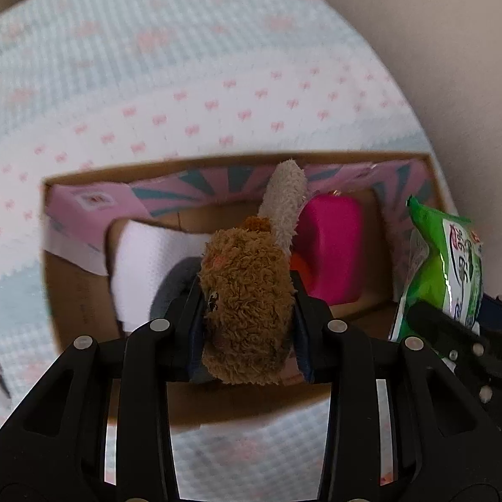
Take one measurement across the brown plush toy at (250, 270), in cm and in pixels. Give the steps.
Actual size: about 3.3 cm
Edge pixels: (201, 266), (289, 274)
Size in pixels = sqrt((289 - 201)^2 + (274 - 266)^2) = 88 px
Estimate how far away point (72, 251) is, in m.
0.16
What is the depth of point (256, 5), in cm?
31.2
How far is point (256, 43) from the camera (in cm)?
29.9
